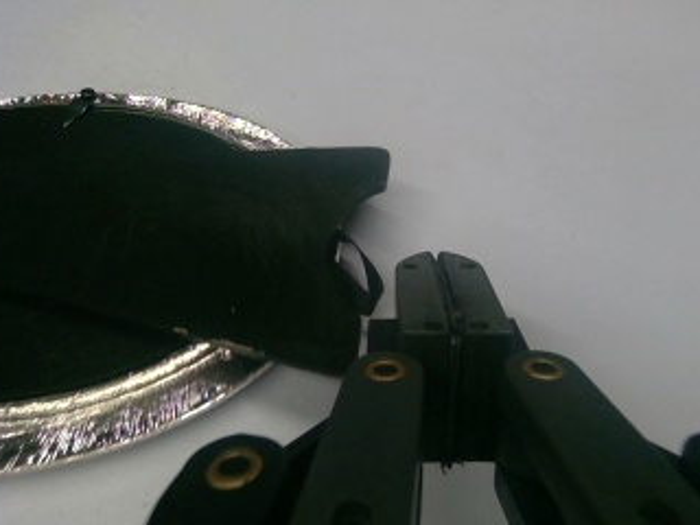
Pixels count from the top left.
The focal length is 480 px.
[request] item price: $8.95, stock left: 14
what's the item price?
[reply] the item price is $8.95.
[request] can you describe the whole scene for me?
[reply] a black robotic gripper with brass-coloured rings at its joints reaches in from the bottom, with its jaws closed. to the left, a flat dark piece with a small loop at its notched end lies over something round with a shiny, crinkly silver rim. the rest of the view is a plain pale grey surface.
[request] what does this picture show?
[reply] a closed black gripper next to a flat dark object with a notched end, which lies across a round dark thing with a shiny silver rim.
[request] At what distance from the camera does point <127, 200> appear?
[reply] 0.119 meters.
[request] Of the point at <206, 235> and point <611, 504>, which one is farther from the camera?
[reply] The point at <206, 235>.
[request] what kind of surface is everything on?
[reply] a plain, pale grey surface
